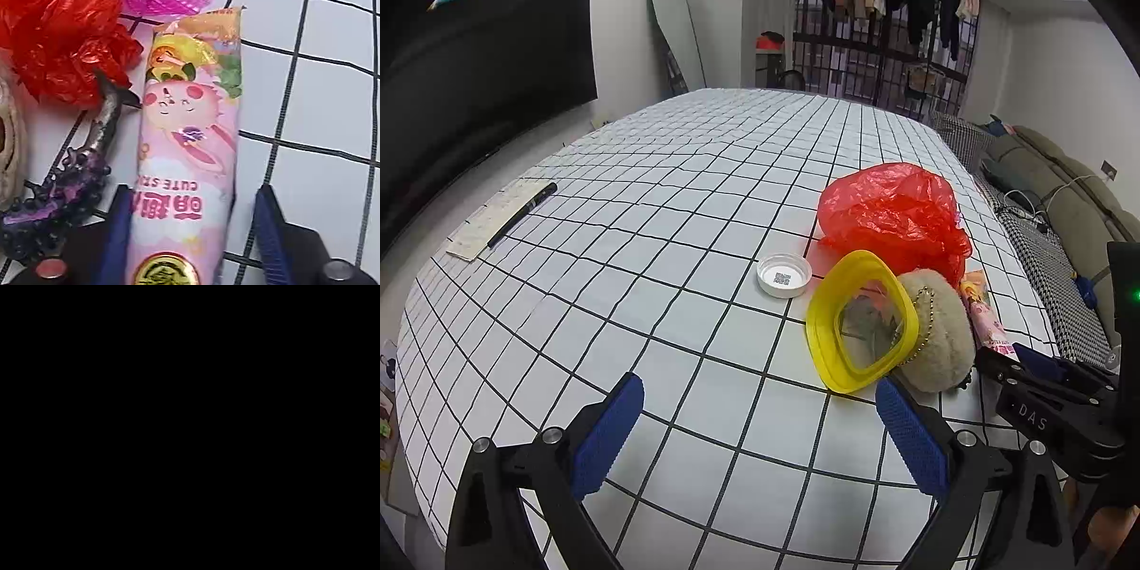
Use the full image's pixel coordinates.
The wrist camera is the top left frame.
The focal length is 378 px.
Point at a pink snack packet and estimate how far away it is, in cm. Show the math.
Pixel: (185, 179)
Endpoints: (137, 169), (235, 181)
Apparent span = sqrt((235 - 137)**2 + (181 - 169)**2) = 99 px
True span ~ 3.1 cm
Depth = focal length * true span / apparent span = 378 * 3.1 / 99 = 11.8 cm
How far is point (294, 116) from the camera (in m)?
0.146
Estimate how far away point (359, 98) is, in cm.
15.0
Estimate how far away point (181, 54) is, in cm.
13.9
